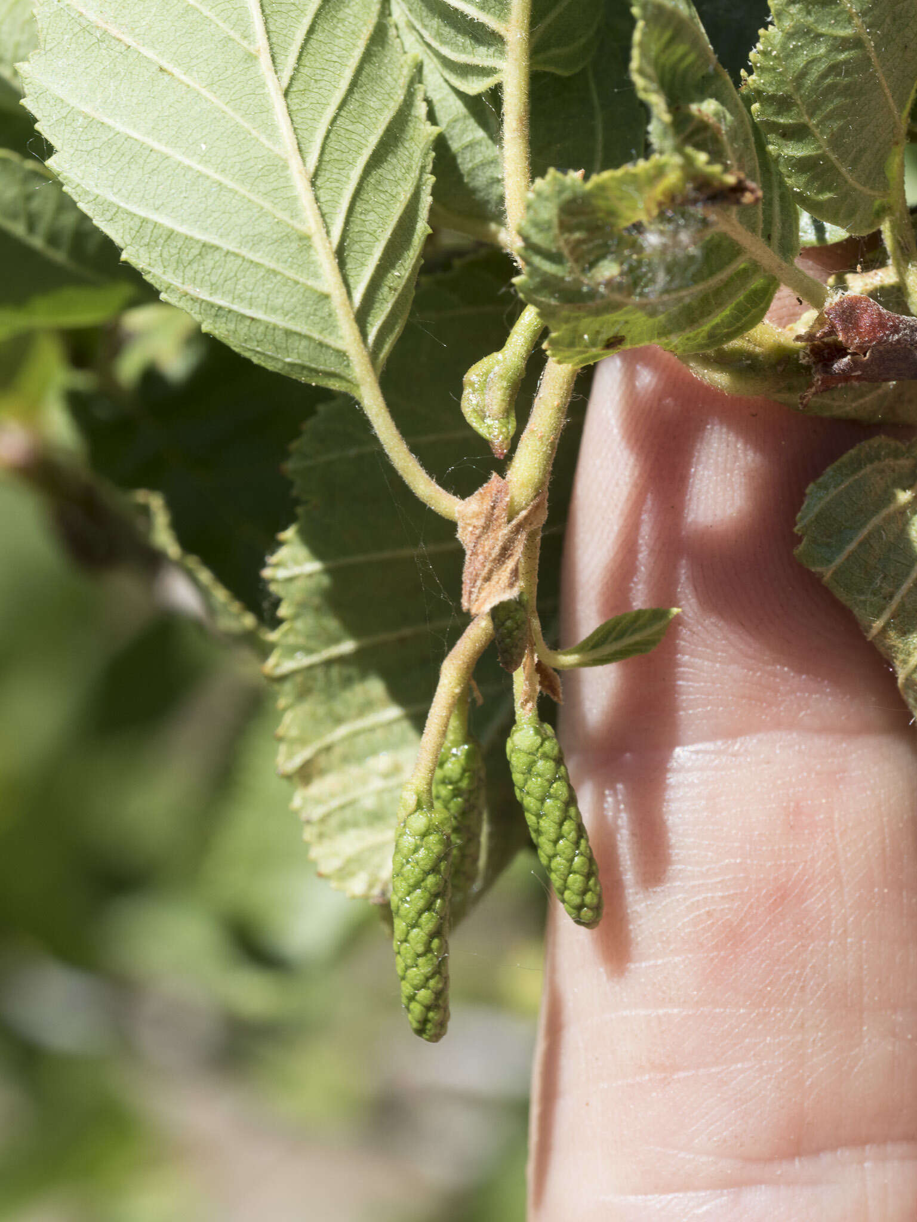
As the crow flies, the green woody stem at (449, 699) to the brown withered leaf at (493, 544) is 0.3 inches.
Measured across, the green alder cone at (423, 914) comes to 0.1 inches.
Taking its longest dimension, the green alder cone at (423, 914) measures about 0.5 inches.
